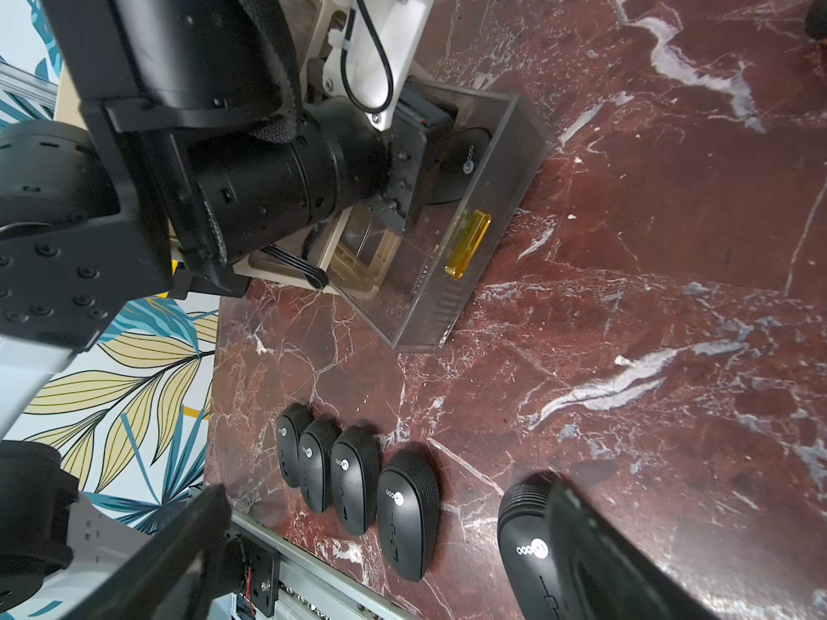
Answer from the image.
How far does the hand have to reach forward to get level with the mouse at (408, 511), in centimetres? The mouse at (408, 511) lies ahead of the gripper tips, along the gripper axis, by 12.8 centimetres.
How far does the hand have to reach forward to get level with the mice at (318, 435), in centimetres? The mice at (318, 435) lies ahead of the gripper tips, along the gripper axis, by 23.4 centimetres.
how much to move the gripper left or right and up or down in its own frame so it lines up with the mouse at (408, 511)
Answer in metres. The alignment correction needed for the mouse at (408, 511) in the gripper's frame is 0.019 metres to the right and 0.189 metres down.
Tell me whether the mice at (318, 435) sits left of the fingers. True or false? true
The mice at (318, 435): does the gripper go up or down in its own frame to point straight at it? In the gripper's own frame, the vertical direction toward the mice at (318, 435) is down.
